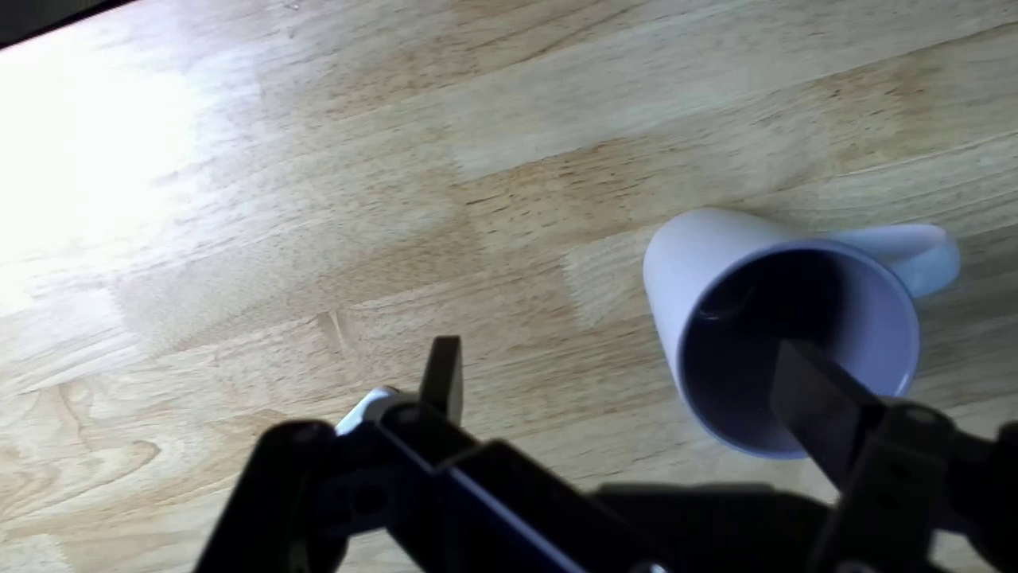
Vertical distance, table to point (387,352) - 0.0 inches
